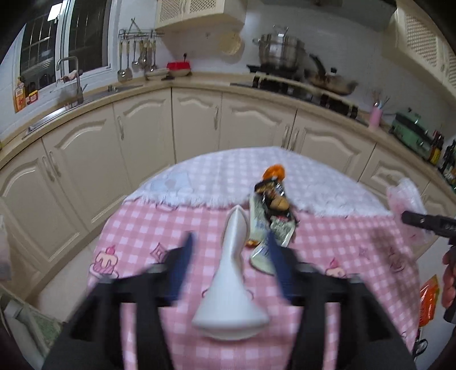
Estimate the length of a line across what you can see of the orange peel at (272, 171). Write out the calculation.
True size ~ 3.8 cm
Endpoints: (264, 171), (285, 172)
Apparent size = sqrt((285 - 264)**2 + (172 - 171)**2) = 21 px
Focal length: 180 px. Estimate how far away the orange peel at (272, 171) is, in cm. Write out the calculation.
Depth = focal length * true size / apparent size = 180 * 3.8 / 21 = 32.6 cm
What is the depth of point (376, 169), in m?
0.61
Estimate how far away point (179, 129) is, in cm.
114.2
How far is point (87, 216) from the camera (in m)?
0.79
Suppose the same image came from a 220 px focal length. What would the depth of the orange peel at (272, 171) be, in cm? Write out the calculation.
Depth = focal length * true size / apparent size = 220 * 3.8 / 21 = 39.8 cm
